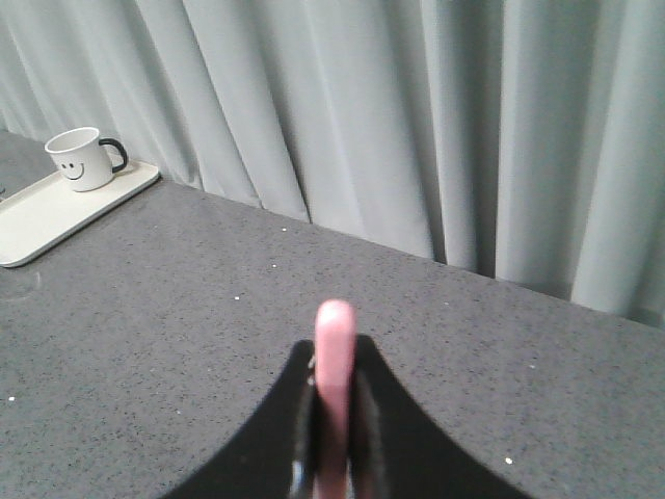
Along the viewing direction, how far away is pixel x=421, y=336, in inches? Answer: Somewhere near 21.6 in.
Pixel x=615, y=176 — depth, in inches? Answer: Its depth is about 17.9 in.
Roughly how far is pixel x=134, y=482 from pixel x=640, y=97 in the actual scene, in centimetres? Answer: About 53.8 cm.
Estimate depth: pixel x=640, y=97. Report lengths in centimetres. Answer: I'd estimate 40.4 cm.
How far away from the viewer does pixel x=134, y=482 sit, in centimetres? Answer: It's 46.6 cm away.
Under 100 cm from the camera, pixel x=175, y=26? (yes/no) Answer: yes
